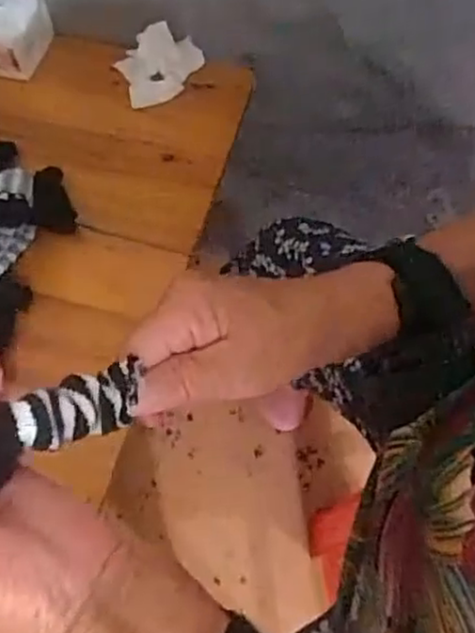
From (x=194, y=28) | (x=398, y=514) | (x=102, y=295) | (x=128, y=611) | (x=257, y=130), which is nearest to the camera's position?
(x=128, y=611)

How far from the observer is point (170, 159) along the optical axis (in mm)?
733

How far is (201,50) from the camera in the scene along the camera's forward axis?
0.77 meters

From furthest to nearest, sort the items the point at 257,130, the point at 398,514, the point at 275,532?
the point at 275,532
the point at 257,130
the point at 398,514

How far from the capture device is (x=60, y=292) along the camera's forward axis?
0.65 meters

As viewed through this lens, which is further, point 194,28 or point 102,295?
point 194,28

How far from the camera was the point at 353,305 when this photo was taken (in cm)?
33.9

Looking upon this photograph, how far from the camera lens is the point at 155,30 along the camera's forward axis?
2.454 feet

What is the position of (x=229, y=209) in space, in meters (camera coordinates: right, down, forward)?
(-0.013, -0.157, 0.987)

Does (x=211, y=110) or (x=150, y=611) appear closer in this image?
(x=150, y=611)

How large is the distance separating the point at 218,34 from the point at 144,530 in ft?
2.22

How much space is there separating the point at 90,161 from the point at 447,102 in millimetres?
401

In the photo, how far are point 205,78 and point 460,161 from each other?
0.32m

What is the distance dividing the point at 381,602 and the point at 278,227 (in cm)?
37.0

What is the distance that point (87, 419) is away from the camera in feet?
1.02

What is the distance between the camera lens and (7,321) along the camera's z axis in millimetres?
636

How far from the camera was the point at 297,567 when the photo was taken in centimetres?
100.9

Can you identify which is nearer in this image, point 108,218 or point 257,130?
point 108,218

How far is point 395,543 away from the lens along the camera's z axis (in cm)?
42.0

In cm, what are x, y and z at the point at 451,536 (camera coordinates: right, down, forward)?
(10.3, 10.6, 34.9)

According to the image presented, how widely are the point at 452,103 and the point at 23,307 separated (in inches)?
20.05

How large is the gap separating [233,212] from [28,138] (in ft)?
1.11

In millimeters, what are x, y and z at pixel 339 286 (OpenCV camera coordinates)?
(51, -16, 343)
